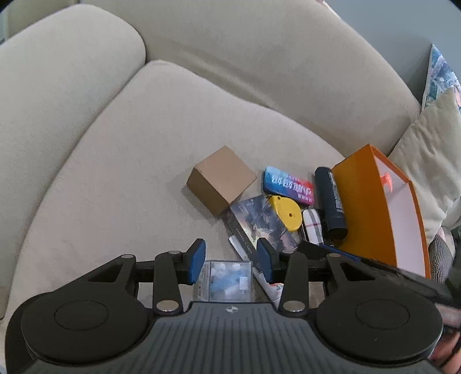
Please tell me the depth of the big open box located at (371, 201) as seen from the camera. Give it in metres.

Roughly 0.281 metres

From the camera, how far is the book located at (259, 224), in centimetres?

Roughly 25.2 centimetres

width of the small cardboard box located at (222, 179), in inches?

Roughly 2.7 inches

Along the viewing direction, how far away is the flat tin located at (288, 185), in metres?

Roughly 0.317 metres

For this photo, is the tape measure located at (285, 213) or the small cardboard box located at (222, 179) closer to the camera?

The small cardboard box

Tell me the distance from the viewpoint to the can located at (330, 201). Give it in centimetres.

Roughly 31.6 centimetres

